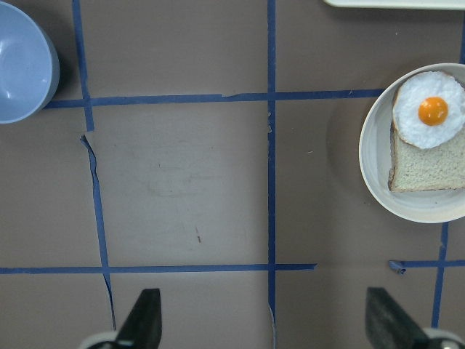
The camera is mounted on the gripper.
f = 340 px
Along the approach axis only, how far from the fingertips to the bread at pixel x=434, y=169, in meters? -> around 0.278 m
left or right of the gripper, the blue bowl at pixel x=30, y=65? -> left
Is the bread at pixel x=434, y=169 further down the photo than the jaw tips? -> no
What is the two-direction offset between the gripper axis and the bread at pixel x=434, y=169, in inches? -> right: 9.7 in, up: 1.5 in
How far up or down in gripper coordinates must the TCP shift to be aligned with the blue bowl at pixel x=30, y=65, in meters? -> up: 0.171 m
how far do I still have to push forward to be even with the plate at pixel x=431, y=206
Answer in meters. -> around 0.294 m
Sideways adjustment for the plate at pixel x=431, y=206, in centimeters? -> right: 25.5 cm
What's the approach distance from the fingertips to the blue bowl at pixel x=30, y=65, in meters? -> around 0.292 m
